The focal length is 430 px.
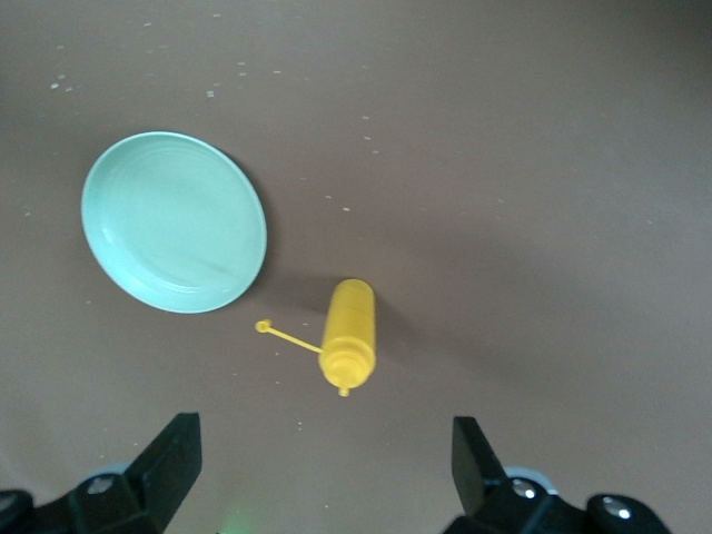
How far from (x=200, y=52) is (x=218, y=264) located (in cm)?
21.9

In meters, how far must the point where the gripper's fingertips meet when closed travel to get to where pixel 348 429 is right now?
0.431

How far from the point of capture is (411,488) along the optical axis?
596mm

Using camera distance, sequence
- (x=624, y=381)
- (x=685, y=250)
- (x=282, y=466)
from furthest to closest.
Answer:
(x=282, y=466)
(x=624, y=381)
(x=685, y=250)

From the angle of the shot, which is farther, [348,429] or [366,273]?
[348,429]

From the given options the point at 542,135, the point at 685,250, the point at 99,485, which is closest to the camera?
the point at 99,485

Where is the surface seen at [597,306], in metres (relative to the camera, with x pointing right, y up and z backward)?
(0.273, -0.043, -0.488)

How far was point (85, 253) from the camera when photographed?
50.1 centimetres

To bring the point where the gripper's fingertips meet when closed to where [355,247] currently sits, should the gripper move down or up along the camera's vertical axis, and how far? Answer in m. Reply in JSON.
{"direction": "up", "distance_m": 0.084}

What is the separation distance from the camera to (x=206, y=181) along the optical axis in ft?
1.503

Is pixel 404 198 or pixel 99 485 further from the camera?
pixel 404 198

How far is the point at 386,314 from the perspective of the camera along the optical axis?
50.6 cm

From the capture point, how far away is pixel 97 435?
0.594 m

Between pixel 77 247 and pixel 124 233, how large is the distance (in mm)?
68

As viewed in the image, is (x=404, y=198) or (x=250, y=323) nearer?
(x=404, y=198)

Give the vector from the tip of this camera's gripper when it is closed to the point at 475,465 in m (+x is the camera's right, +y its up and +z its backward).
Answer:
(0.043, 0.006, 0.047)

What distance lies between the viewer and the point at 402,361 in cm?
52.6

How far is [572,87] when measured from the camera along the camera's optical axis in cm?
41.3

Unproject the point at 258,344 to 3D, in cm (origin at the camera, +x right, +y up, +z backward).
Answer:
(-12.3, -9.3, -53.0)

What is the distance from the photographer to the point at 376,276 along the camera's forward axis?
49.1 centimetres

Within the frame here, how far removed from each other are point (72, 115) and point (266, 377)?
14.36 inches

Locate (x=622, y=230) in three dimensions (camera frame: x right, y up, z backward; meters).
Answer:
(0.283, 0.041, -0.458)

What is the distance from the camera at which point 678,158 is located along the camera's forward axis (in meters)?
0.430

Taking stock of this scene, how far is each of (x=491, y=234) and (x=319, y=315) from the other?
216 millimetres

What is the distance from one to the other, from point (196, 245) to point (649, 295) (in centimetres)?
51.3

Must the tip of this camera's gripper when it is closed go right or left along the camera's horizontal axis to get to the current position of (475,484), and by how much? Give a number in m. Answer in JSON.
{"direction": "right", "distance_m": 0.043}

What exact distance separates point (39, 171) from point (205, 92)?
213 millimetres
